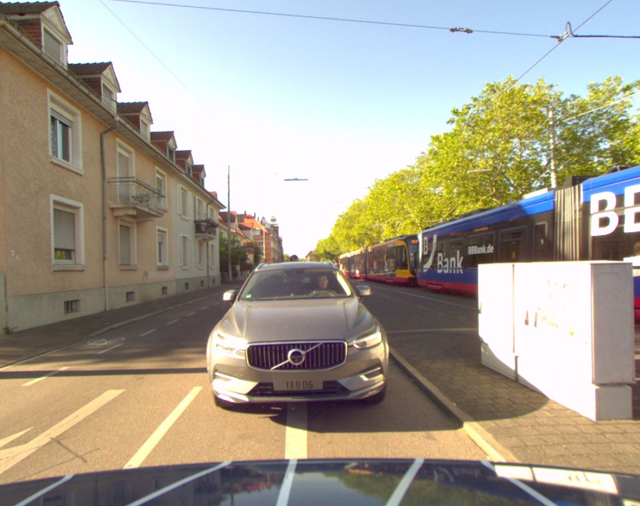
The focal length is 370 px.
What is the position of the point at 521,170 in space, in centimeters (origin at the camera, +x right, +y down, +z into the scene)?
(1504, -614, 2986)

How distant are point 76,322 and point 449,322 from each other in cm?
1119

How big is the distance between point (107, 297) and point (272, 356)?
496 inches

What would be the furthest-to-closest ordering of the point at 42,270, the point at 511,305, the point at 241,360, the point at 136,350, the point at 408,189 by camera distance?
the point at 408,189, the point at 42,270, the point at 136,350, the point at 511,305, the point at 241,360

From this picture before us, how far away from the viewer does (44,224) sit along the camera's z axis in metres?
10.3

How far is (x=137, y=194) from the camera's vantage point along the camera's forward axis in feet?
47.3

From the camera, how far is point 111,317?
41.3ft

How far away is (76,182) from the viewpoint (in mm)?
11908

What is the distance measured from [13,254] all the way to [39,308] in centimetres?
168

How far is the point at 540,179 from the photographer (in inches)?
1324

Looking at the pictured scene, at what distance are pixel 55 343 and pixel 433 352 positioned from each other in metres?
8.62

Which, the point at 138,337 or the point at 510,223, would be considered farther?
the point at 510,223

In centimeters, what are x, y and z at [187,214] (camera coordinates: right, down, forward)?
(-903, -255, 2461)

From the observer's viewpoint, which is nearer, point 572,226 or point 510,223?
point 572,226

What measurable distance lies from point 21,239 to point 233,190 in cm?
2851

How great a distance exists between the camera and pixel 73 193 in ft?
38.5

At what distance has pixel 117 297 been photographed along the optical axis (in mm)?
14201

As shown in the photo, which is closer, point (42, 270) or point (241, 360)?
point (241, 360)

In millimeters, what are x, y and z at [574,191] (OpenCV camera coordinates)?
(6076, -1448, 9610)

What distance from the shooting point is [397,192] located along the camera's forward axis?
46453mm

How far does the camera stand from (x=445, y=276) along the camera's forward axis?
56.1 feet

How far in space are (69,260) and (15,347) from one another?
15.1ft

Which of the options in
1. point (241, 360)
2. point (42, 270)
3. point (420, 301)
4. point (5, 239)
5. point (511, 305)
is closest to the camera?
point (241, 360)
